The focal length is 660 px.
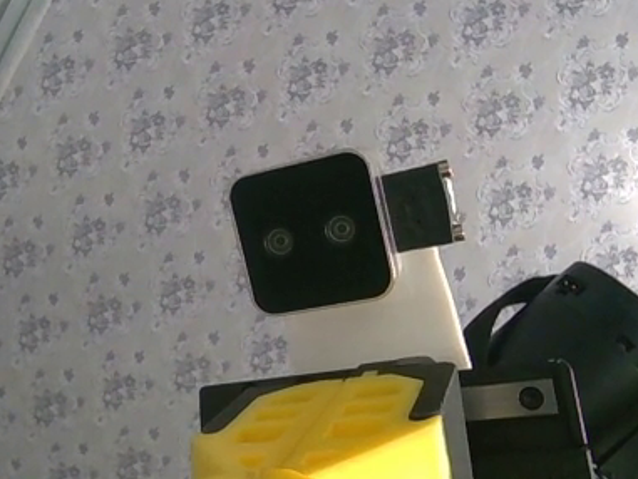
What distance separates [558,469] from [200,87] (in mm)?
580

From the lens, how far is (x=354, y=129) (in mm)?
664

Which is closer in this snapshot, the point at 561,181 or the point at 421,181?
the point at 421,181

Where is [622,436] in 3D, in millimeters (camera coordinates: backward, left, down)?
(-238, -105, 69)

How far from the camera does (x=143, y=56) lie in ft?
2.207

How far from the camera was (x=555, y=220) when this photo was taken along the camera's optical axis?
0.658 meters

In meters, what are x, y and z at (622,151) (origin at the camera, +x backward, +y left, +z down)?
(-0.649, -0.281, -0.082)

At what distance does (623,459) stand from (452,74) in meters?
0.472

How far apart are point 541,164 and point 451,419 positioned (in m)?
0.568

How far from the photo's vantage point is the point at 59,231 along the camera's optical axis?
0.693m

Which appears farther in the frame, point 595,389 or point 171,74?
point 171,74

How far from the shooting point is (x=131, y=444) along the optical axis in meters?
0.706

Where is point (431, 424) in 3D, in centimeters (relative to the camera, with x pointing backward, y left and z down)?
(-11.7, -2.0, 3.3)

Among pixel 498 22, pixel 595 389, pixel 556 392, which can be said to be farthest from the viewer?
pixel 498 22

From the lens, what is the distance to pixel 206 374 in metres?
0.694

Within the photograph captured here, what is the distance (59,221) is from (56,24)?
21.0 cm

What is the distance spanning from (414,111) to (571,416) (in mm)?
517

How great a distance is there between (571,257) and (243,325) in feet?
1.086

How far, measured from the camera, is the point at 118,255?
69.1 cm

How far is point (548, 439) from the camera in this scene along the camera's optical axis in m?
0.172

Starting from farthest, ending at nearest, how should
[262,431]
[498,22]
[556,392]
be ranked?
[498,22], [556,392], [262,431]

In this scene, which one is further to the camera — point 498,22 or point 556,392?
point 498,22

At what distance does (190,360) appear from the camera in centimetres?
69.5
